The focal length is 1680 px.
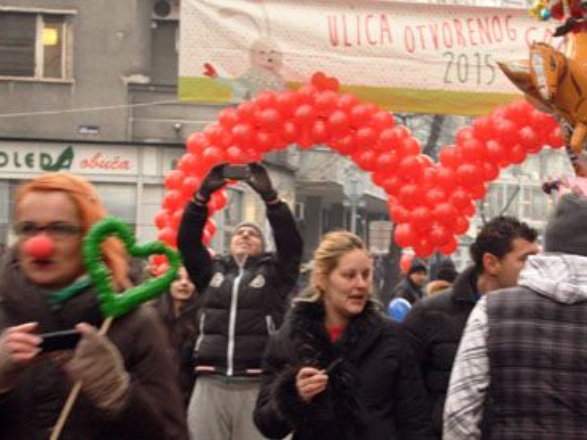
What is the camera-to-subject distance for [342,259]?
6463 mm

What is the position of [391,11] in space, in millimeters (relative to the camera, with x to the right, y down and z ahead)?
(816, -1733, 13993)

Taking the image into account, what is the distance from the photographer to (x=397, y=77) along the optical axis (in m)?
14.1

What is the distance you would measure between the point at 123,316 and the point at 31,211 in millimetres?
350

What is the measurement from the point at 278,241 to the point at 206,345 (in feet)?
2.54

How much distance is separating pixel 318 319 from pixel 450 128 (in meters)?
46.2

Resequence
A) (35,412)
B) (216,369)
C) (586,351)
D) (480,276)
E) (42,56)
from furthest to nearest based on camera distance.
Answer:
(42,56) → (216,369) → (480,276) → (586,351) → (35,412)

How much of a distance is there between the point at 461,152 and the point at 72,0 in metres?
17.6

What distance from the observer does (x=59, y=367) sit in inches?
160

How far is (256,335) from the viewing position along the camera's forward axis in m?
8.50

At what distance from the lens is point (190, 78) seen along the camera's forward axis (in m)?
14.1

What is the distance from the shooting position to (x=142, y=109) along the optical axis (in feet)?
98.8

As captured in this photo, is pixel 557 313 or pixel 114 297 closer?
pixel 114 297

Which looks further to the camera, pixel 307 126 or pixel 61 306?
pixel 307 126

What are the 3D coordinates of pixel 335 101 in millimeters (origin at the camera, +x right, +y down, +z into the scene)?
(341, -960, 13593)

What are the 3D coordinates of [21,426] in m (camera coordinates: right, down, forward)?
(-0.65, 0.49, 4.05)

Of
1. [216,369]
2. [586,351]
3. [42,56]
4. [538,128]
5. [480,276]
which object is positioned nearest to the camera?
[586,351]

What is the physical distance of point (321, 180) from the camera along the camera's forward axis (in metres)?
36.4

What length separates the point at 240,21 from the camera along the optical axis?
14.0 meters

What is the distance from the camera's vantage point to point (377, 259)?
37.2m

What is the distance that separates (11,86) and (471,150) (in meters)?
17.6

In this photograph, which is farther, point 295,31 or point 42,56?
point 42,56

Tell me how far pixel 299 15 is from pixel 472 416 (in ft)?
29.3
